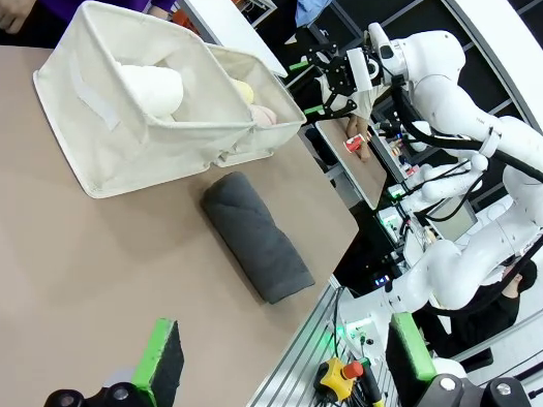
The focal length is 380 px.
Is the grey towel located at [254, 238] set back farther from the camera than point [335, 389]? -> No.
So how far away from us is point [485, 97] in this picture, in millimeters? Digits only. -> 3752
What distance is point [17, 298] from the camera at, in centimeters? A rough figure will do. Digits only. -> 28
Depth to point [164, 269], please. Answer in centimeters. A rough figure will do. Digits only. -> 46
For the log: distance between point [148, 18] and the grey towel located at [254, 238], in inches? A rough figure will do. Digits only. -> 15
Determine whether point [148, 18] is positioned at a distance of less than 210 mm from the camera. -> No.
